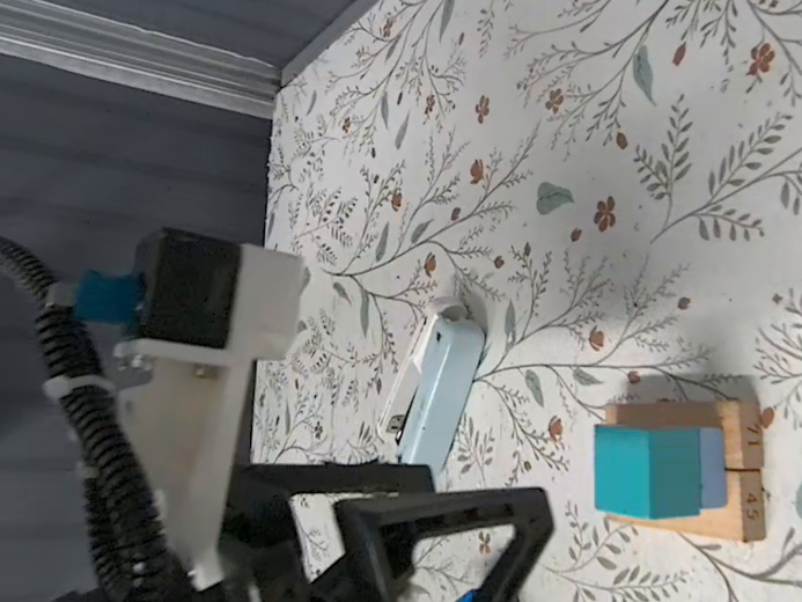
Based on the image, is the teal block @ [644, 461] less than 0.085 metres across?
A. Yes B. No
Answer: A.
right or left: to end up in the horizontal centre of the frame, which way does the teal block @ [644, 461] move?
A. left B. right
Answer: A.
